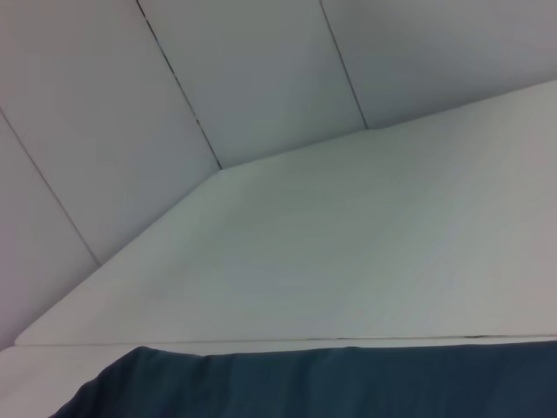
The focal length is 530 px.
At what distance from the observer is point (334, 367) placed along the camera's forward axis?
0.425m

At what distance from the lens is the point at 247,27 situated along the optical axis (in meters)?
1.059

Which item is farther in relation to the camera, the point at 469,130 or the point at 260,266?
the point at 469,130

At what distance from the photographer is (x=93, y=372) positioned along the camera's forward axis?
24.04 inches

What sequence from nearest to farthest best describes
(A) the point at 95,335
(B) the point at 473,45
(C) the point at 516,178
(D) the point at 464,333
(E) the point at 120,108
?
(D) the point at 464,333, (C) the point at 516,178, (A) the point at 95,335, (B) the point at 473,45, (E) the point at 120,108

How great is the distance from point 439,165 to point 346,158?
247 mm

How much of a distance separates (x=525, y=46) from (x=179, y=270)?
2.100ft

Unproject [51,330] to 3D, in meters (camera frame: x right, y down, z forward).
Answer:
(-0.349, 0.179, 0.804)

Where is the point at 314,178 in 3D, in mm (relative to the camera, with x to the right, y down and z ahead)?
(54, -57, 913)

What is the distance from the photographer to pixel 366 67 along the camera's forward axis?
978mm

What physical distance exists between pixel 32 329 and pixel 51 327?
5.2 cm

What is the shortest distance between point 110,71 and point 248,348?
30.21 inches

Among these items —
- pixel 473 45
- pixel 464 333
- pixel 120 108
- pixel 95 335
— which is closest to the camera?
pixel 464 333

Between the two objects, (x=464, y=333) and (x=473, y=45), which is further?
(x=473, y=45)

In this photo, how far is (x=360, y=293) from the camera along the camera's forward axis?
0.512 meters

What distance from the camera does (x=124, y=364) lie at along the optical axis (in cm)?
58.5

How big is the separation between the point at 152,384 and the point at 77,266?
1.647ft

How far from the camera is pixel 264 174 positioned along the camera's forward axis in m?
1.095

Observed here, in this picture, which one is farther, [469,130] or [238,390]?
[469,130]

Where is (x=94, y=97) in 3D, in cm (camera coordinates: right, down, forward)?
(-36.7, -22.3, 103.3)

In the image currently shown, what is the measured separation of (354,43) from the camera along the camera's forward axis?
0.967 metres

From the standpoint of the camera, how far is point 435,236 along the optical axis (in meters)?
0.549

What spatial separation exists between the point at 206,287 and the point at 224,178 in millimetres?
556
